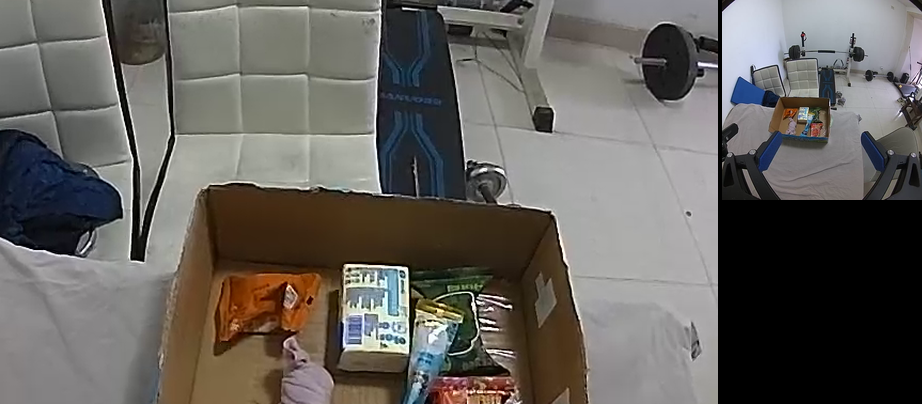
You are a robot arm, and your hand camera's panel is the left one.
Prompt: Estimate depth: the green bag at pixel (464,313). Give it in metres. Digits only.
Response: 0.546

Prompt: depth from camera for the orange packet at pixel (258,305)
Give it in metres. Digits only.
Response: 0.565

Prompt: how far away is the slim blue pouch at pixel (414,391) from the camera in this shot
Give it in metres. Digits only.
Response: 0.512

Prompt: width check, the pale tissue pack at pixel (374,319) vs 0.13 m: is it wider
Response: No.

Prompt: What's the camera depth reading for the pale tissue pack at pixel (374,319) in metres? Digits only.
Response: 0.552

